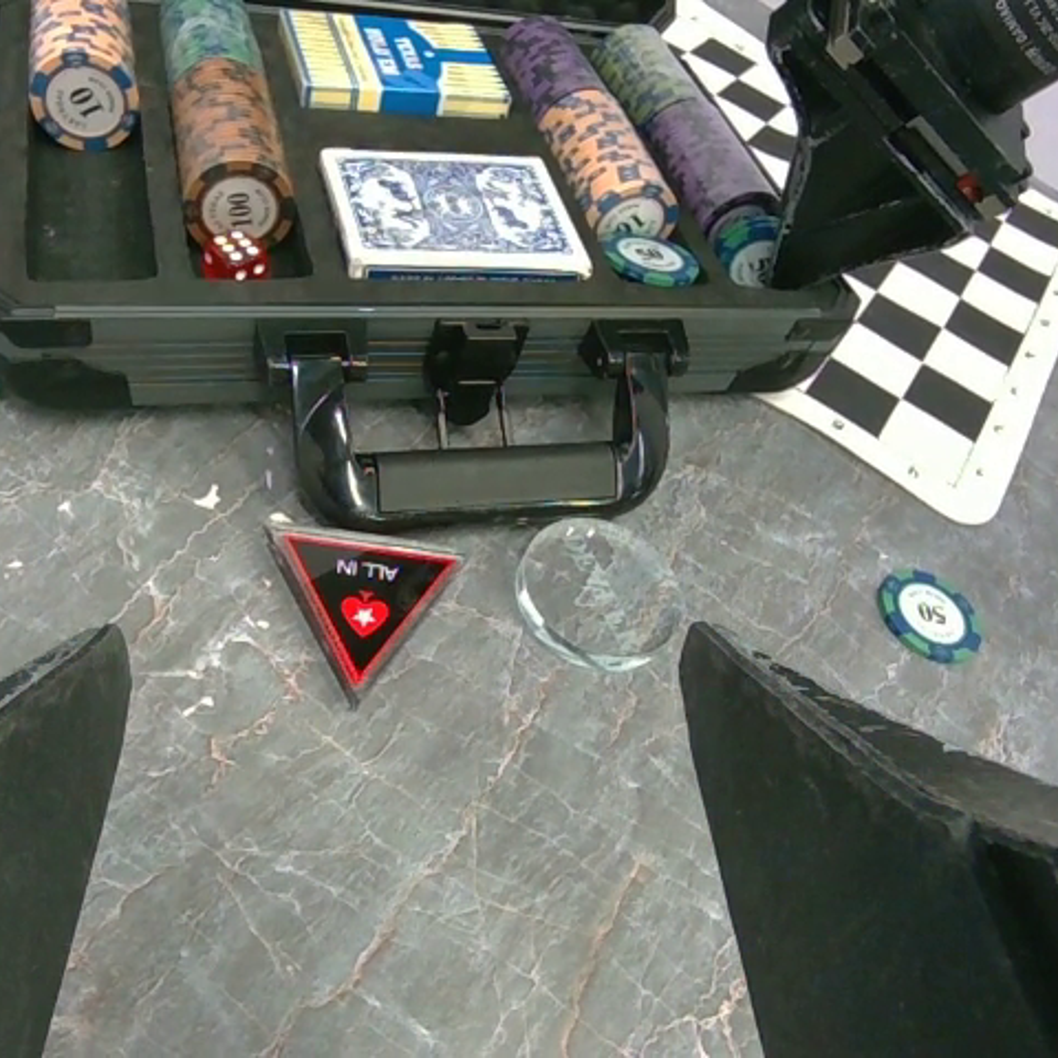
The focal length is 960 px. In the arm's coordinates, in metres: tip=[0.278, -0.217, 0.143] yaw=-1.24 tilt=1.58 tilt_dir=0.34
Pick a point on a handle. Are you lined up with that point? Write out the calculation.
Handle: pixel (472, 457)
Going straight down, the gripper lands at: (318, 920)
Gap right in the picture ≈ 0.040 m
Gap up in the picture ≈ 0.147 m
Picture right, in the arm's axes = (cos(yaw), sin(yaw)) = (cos(-1.24), sin(-1.24)) = (0.325, -0.946)
Picture up, in the arm's axes = (-sin(yaw), cos(yaw)) = (0.946, 0.325)
Move = gap right · picture right + gap up · picture up = 0.040 · (0.325, -0.946) + 0.147 · (0.946, 0.325) = (0.152, 0.010) m
New position = tip + move = (0.278, -0.217) + (0.152, 0.010) = (0.430, -0.207) m
Distance to move = √(0.152² + 0.010²) = 0.152 m
Lined up (within 0.02 m)? 0.152 ≥ 0.02, so no
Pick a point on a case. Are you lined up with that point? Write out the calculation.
Case: pixel (153, 349)
Going straight down, the gripper lands at: (318, 920)
Gap right in the picture ≈ -0.068 m
Gap up in the picture ≈ 0.161 m
Picture right, in the arm's axes = (cos(yaw), sin(yaw)) = (cos(-1.24), sin(-1.24)) = (0.325, -0.946)
Picture up, in the arm's axes = (-sin(yaw), cos(yaw)) = (0.946, 0.325)
Move = gap right · picture right + gap up · picture up = -0.068 · (0.325, -0.946) + 0.161 · (0.946, 0.325) = (0.130, 0.117) m
New position = tip + move = (0.278, -0.217) + (0.130, 0.117) = (0.408, -0.100) m
Distance to move = √(0.130² + 0.117²) = 0.175 m
Lined up (within 0.02 m)? 0.175 ≥ 0.02, so no
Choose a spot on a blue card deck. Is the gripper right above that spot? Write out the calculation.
Blue card deck: pixel (455, 212)
Going straight down, the gripper lands at: (318, 920)
Gap right in the picture ≈ 0.028 m
Gap up in the picture ≈ 0.232 m
Picture right, in the arm's axes = (cos(yaw), sin(yaw)) = (cos(-1.24), sin(-1.24)) = (0.325, -0.946)
Picture up, in the arm's axes = (-sin(yaw), cos(yaw)) = (0.946, 0.325)
Move = gap right · picture right + gap up · picture up = 0.028 · (0.325, -0.946) + 0.232 · (0.946, 0.325) = (0.229, 0.049) m
New position = tip + move = (0.278, -0.217) + (0.229, 0.049) = (0.507, -0.168) m
Distance to move = √(0.229² + 0.049²) = 0.234 m
Lined up (within 0.02 m)? 0.234 ≥ 0.02, so no
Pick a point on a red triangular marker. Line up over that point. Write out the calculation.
Red triangular marker: pixel (360, 596)
Going straight down, the gripper lands at: (318, 920)
Gap right in the picture ≈ 0.006 m
Gap up in the picture ≈ 0.097 m
Picture right, in the arm's axes = (cos(yaw), sin(yaw)) = (cos(-1.24), sin(-1.24)) = (0.325, -0.946)
Picture up, in the arm's axes = (-sin(yaw), cos(yaw)) = (0.946, 0.325)
Move = gap right · picture right + gap up · picture up = 0.006 · (0.325, -0.946) + 0.097 · (0.946, 0.325) = (0.094, 0.026) m
New position = tip + move = (0.278, -0.217) + (0.094, 0.026) = (0.372, -0.191) m
Distance to move = √(0.094² + 0.026²) = 0.098 m
Lined up already (within 0.02 m)? 0.098 ≥ 0.02, so no
